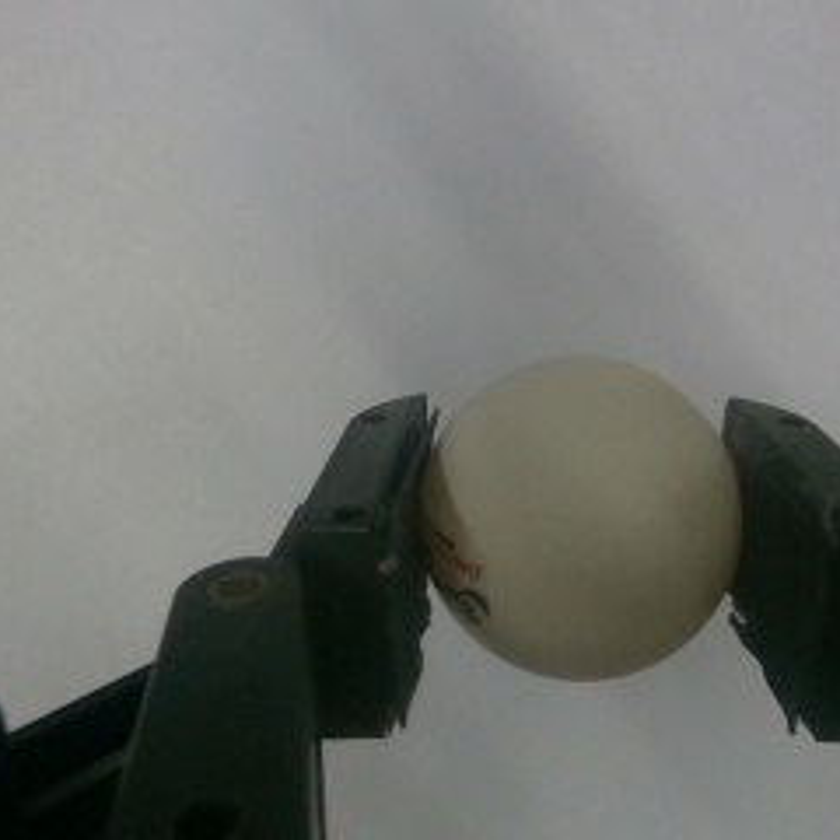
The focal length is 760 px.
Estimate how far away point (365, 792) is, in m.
0.219
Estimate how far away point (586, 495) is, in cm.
8.2
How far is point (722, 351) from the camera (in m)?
0.247
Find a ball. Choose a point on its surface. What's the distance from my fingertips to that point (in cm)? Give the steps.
Where the fingertips would meet: at (559, 463), depth ~ 11.2 cm
Ball: at (575, 516), depth ~ 8.2 cm
Forward = object depth - fingertip depth = 8.2 - 11.2 = -3.0 cm
Right of the fingertips ~ -0.1 cm
Down from the fingertips ~ 0.4 cm
Straight-line distance = sqrt(forward**2 + right**2 + down**2) = sqrt((-3.0)**2 + (-0.1)**2 + 0.4**2) = 3.0 cm
